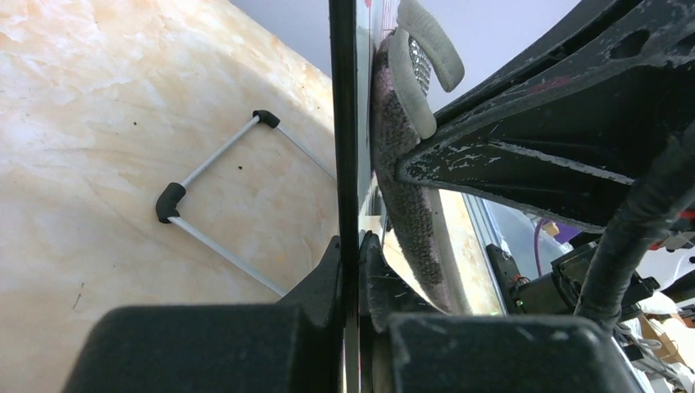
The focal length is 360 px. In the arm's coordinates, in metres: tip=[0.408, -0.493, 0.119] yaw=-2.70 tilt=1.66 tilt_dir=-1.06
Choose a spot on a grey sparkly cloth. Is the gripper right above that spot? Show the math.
Grey sparkly cloth: pixel (394, 137)
Going straight down, the gripper lands at: (353, 242)
Offset right in the image ≈ -0.016 m, after correcting for the viewing angle (in raw pixels, the point is right of the landing spot)
Offset up in the image ≈ 0.012 m
Image right, in the arm's axes = (cos(yaw), sin(yaw)) = (cos(-2.70), sin(-2.70)) = (-0.904, -0.427)
Image up, in the arm's axes = (-sin(yaw), cos(yaw)) = (0.427, -0.904)
Move = offset right × image right + offset up × image up = -0.016 × (-0.904, -0.427) + 0.012 × (0.427, -0.904) = (0.020, -0.004) m
Target = tip + move = (0.408, -0.493) + (0.020, -0.004) = (0.428, -0.497) m
Length of the move = √(0.020² + (-0.004)²) = 0.02040 m
Lined up (within 0.02 m)? 0.02040 ≥ 0.02, so no
